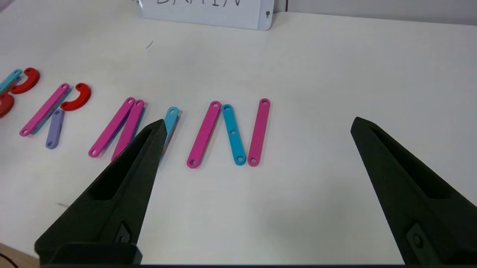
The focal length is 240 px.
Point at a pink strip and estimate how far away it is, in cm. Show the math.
Pixel: (42, 112)
Edge pixels: (22, 136), (67, 83)
Apparent size = √((67 - 22)² + (136 - 83)²) = 70 px
Physical size ≈ 12.9 cm
Depth = focal length · physical size / apparent size = 240 · 12.9 / 70 = 44.2 cm
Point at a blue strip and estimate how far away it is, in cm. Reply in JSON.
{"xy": [227, 110], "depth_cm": 42.9}
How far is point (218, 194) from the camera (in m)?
0.35
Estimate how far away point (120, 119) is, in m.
0.43
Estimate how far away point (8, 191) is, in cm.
39.6
